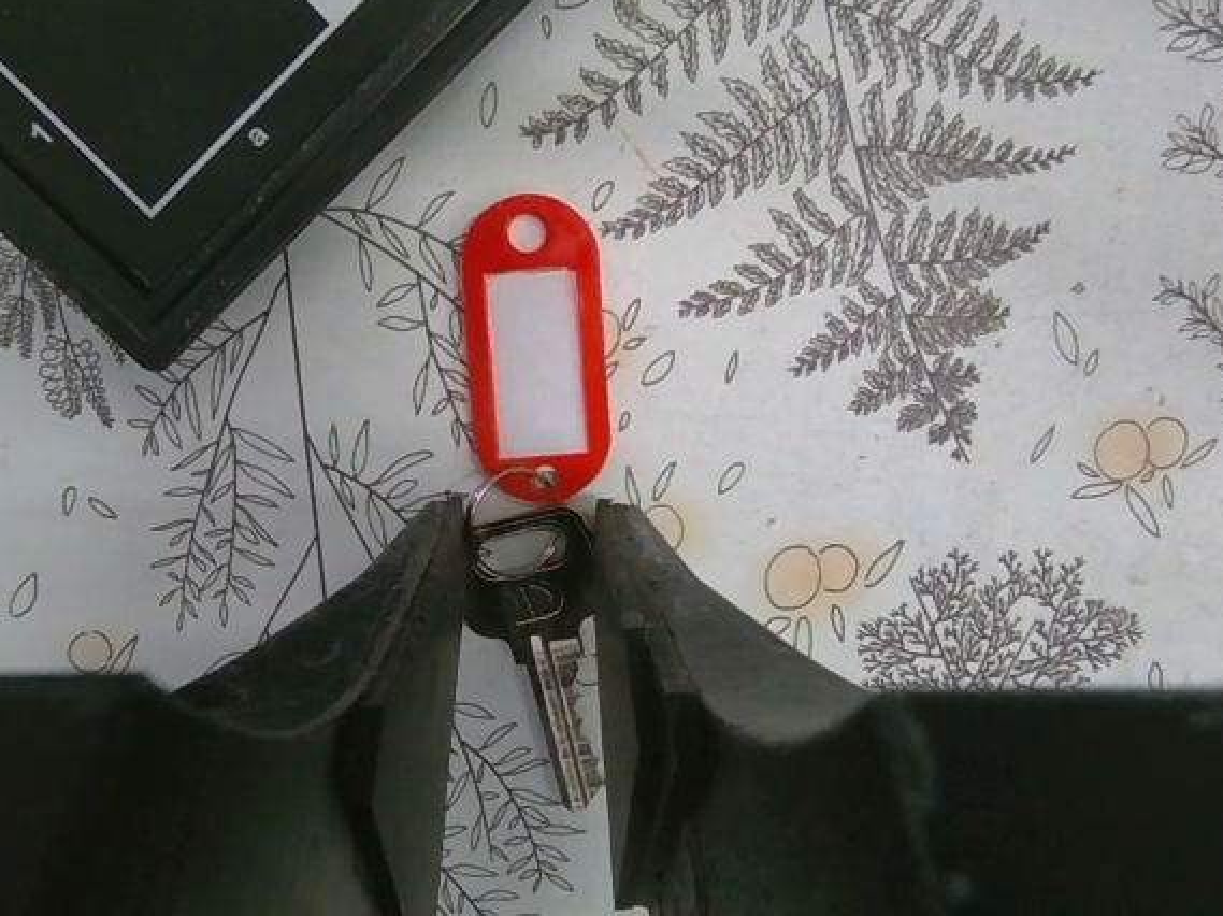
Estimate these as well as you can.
Input: Tell me the width of the red-tagged key in the real world.
Output: 21 millimeters
Input: I want to know how far the chessboard @ (149, 54) is from the red-tagged key @ (527, 250).
Output: 60 millimeters
Input: Please tell me how long the red-tagged key is.
Output: 49 millimeters
Input: What's the distance from my viewpoint to the red-tagged key?
Output: 148 millimeters
